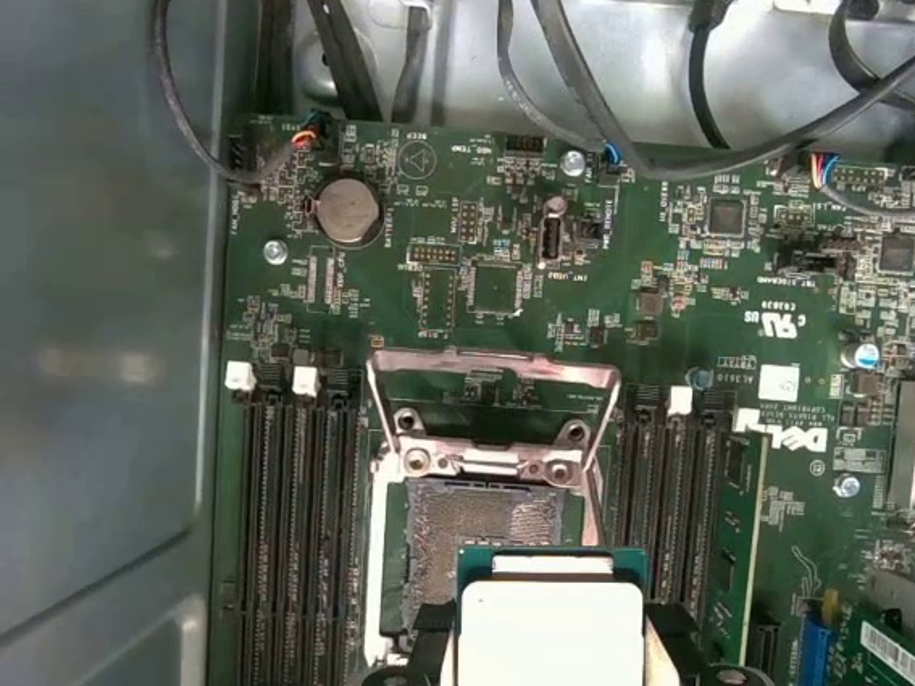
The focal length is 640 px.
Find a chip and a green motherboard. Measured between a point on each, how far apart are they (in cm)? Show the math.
Chip: at (898, 254), depth ~ 21.3 cm
Green motherboard: at (736, 288), depth ~ 21.4 cm
Difference in the image plane ~ 5.6 cm
Depth difference = 21.4 - 21.3 = 0.1 cm
Distance = sqrt(difference in the image plane**2 + depth difference**2) = sqrt(5.6**2 + 0.1**2) = 5.6 cm
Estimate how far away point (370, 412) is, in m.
0.214
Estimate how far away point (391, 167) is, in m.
0.210
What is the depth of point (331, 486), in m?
0.214
